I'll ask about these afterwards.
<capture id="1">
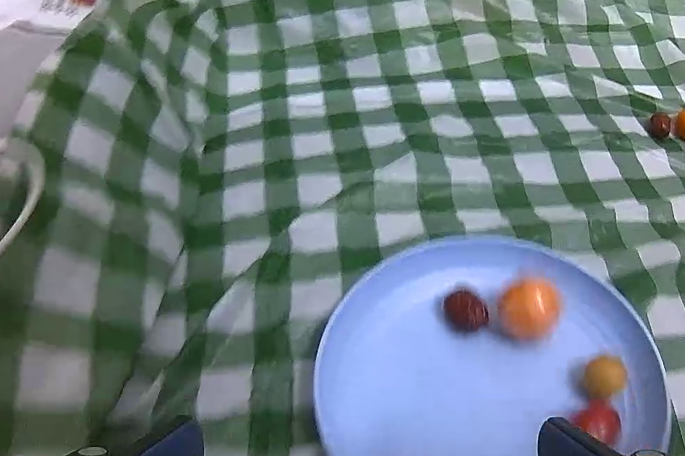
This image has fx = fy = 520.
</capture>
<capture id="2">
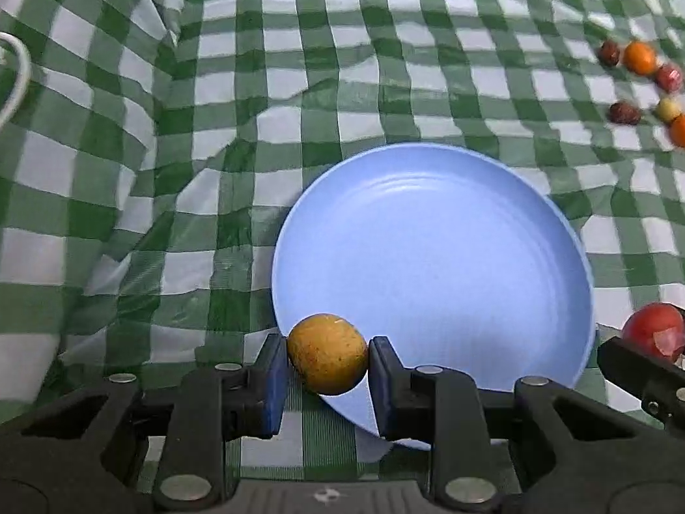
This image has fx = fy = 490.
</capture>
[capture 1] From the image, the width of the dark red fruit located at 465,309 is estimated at 27 mm.
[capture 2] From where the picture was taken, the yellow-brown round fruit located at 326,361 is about 134 mm away.
